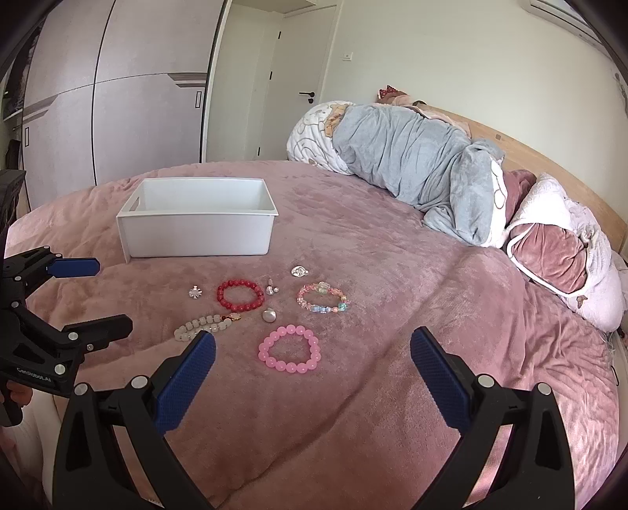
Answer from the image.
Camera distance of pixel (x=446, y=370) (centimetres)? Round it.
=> about 7 centimetres
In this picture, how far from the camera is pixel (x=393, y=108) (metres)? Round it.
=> about 0.93 metres
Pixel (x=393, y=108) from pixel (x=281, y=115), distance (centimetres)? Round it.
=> about 165 centimetres
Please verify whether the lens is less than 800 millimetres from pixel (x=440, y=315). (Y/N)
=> Y
